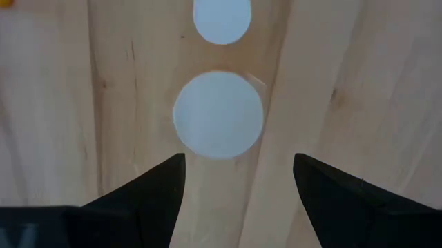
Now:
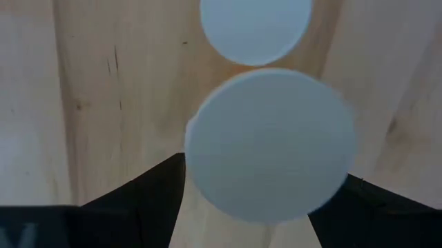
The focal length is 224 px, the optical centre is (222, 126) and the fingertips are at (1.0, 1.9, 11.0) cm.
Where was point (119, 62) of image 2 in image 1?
[134, 54]
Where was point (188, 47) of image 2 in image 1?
[185, 40]
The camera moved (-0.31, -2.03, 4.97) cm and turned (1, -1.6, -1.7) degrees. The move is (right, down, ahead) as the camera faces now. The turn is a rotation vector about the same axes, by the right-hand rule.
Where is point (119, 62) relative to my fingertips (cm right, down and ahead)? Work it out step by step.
In image 1: (134, 54)
Lens distortion: small
Without the rotation = (134, 54) rotated by (-1, 1.6, 1.7) degrees = (144, 57)
Parallax in x = 144 - 119 = 25 px
Pixels from centre = 144 - 222 = -78 px
Depth = (focal length × move right - pixels from centre × move ahead) / parallax = (224 × (-0.31) - (-78) × 4.97) / 25 = (-69.44 - (-387.66)) / 25 = 318.22 / 25 = 12.7 cm
Right of the camera = (x - centre x) × depth / focal length = (119 - 222) × 12.7 / 224 = -5.8 cm
Down from the camera = (y - centre y) × depth / focal length = (62 - 126) × 12.7 / 224 = -3.6 cm
From the fingertips = (right, down, depth) - fingertips = (-5.8, -3.6, 12.7) - (1.0, 1.9, 11.0) = (-6.8, -5.5, 1.7) cm
Between the fingers? no
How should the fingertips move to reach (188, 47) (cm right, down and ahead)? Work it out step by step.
In image 1: (185, 40)
Lens distortion: small
Without the rotation = (185, 40) rotated by (-1, 1.6, 1.7) degrees = (194, 44)
Parallax in x = 194 - 188 = 6 px, too small to triangulate
Depth ≈ 11.8 cm
Right of the camera = (x - centre x) × depth / focal length = (188 - 222) × 11.8 / 224 = -1.8 cm
Down from the camera = (y - centre y) × depth / focal length = (47 - 126) × 11.8 / 224 = -4.2 cm
From the fingertips = (right, down, depth) - fingertips = (-1.8, -4.2, 11.8) - (1.0, 1.9, 11.0) = (-2.8, -6.1, 0.8) cm
Between the fingers? no
